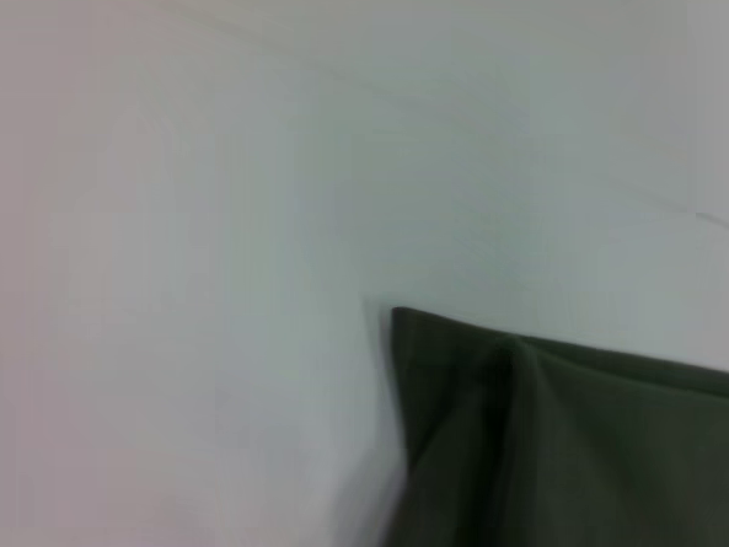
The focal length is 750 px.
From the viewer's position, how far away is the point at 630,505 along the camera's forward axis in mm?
285

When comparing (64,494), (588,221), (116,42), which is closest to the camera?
(64,494)

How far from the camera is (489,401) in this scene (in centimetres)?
26.9

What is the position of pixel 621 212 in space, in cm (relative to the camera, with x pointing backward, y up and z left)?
(-37.2, 3.0, -12.7)

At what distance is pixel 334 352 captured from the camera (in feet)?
0.838

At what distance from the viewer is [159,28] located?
280mm

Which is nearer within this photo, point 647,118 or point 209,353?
point 209,353

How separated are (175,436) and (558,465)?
13.6cm

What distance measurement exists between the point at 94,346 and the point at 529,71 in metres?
0.266

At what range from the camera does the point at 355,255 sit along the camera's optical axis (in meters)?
0.278

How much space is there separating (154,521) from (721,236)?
1.087 ft

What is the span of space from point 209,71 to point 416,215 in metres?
0.097

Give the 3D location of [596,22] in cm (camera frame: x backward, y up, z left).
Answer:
(-44.3, 14.7, -13.6)

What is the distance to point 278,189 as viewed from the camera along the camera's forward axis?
0.275 metres

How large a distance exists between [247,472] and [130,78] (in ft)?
0.467

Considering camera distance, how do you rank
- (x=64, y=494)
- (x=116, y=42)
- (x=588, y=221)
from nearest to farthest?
(x=64, y=494) < (x=116, y=42) < (x=588, y=221)

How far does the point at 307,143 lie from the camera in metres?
0.292

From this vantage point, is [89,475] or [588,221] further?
[588,221]

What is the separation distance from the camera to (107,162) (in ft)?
0.805

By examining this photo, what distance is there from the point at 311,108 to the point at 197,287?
0.097 metres

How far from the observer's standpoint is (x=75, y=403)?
0.681ft

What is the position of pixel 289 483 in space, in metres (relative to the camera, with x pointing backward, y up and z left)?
(-0.227, -0.064, 0.023)

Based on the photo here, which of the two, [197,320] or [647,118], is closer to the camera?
[197,320]
